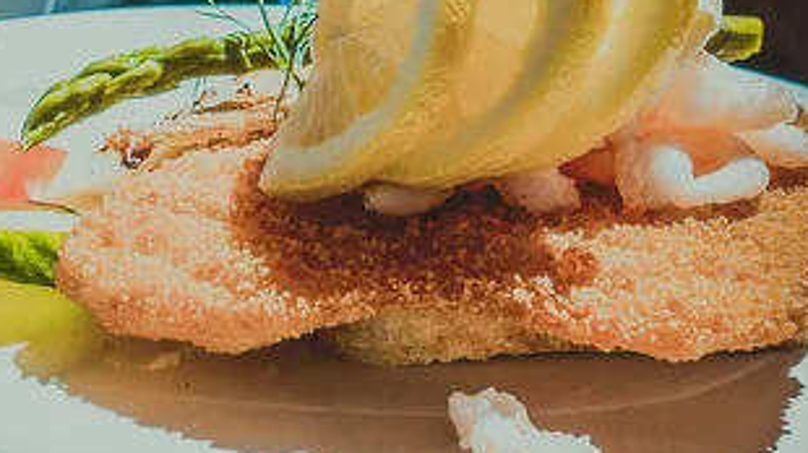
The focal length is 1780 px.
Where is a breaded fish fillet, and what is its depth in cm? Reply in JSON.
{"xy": [454, 272], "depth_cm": 34.2}
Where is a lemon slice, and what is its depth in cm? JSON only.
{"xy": [519, 11], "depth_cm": 33.0}
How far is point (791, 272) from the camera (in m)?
0.345
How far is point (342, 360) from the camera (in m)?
0.350
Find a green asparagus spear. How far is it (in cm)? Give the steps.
Pixel: (235, 61)
Endpoints: (32, 108), (762, 24)
Size in the image = sqrt((762 - 32)**2 + (108 - 24)**2) = 735 px
Real size ~ 18.9 cm
Distance from the camera = focal length * real size / size in the image = 1780 * 18.9 / 735 = 45.8 cm
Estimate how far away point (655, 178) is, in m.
0.362
